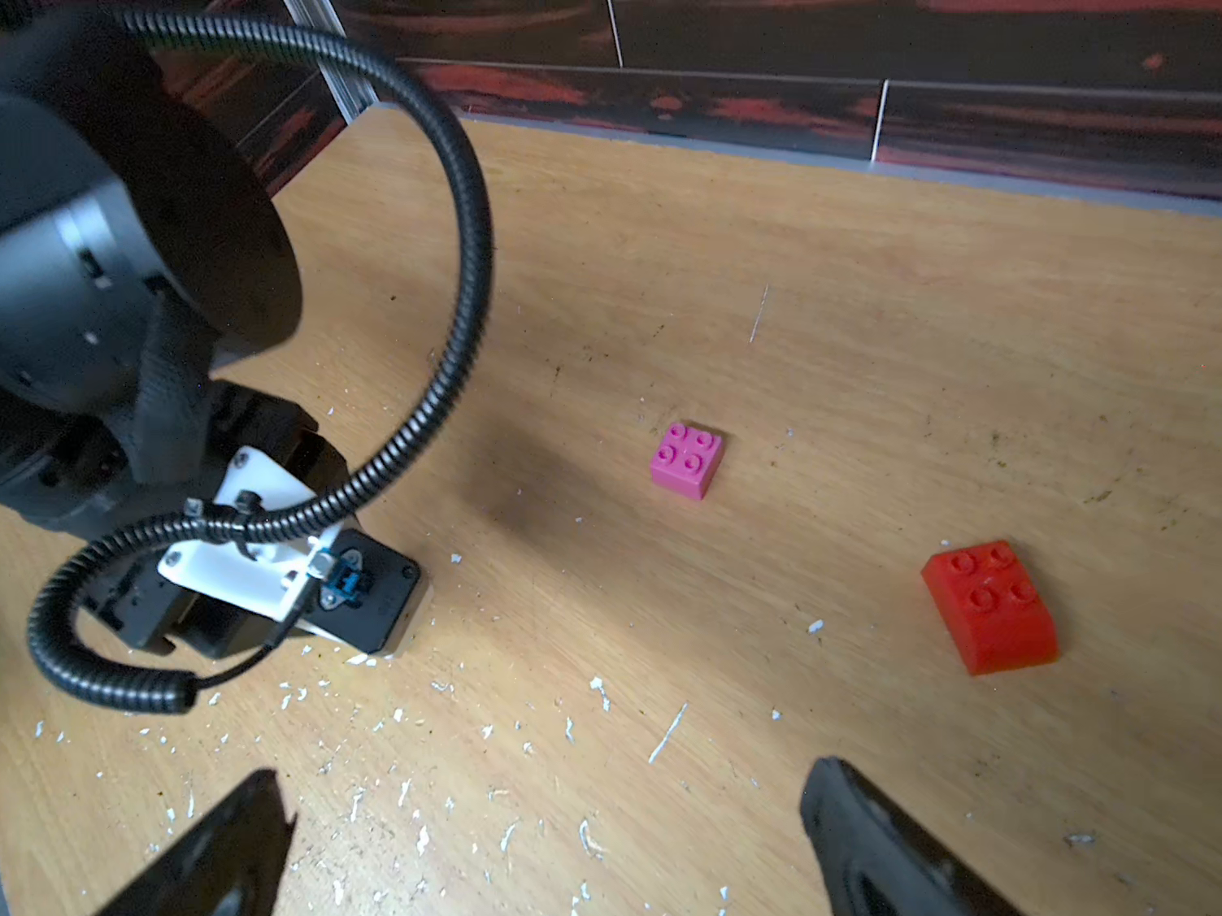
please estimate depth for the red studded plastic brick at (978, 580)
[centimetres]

23.9 cm.

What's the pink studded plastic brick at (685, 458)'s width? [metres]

0.033 m.

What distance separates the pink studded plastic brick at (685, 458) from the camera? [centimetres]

30.7 cm.

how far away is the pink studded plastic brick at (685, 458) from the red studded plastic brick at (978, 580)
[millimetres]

139 mm.

